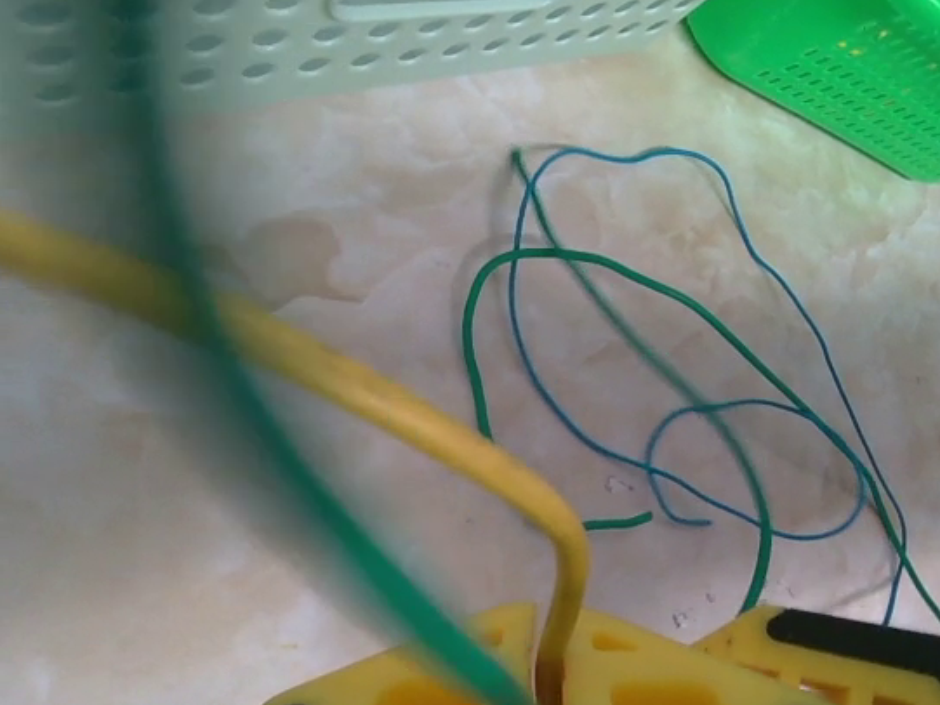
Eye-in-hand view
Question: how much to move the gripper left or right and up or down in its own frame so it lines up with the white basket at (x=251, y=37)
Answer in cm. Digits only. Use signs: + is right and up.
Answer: [-6.7, 7.6]

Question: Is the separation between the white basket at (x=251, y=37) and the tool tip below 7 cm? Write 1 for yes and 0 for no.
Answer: 0

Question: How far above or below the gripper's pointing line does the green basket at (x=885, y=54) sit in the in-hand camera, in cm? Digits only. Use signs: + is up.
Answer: 7.3

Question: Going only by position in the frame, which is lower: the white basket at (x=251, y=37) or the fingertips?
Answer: the fingertips

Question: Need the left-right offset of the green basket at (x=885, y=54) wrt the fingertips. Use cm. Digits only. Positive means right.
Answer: 12.4

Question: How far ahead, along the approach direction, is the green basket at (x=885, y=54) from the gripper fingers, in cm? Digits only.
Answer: 21.1

